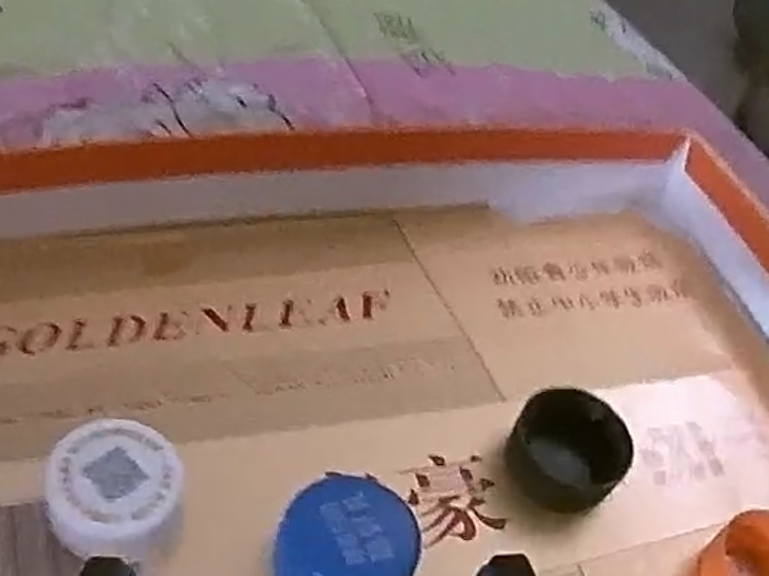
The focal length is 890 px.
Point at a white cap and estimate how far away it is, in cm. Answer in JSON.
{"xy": [117, 490], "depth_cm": 17.6}
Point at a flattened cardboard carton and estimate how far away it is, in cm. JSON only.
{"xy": [268, 351], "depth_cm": 23.1}
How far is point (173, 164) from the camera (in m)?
0.249
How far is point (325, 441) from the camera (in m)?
0.209
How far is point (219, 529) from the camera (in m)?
0.188
